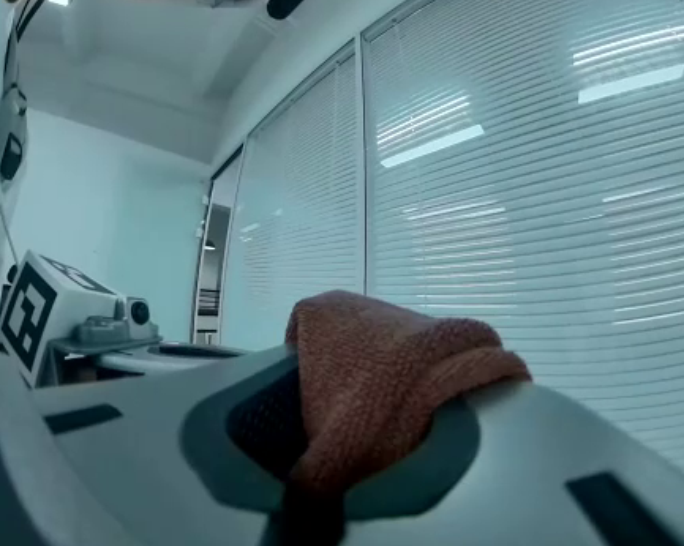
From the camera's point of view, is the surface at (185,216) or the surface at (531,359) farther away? The surface at (185,216) is deeper.
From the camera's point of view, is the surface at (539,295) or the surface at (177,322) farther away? The surface at (177,322) is deeper.
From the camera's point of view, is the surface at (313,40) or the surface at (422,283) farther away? The surface at (313,40) is deeper.
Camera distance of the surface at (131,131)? I'd say 154 centimeters.
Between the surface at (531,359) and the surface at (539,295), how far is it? It's about 12 centimeters.
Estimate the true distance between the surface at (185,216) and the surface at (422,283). approx 226 centimeters
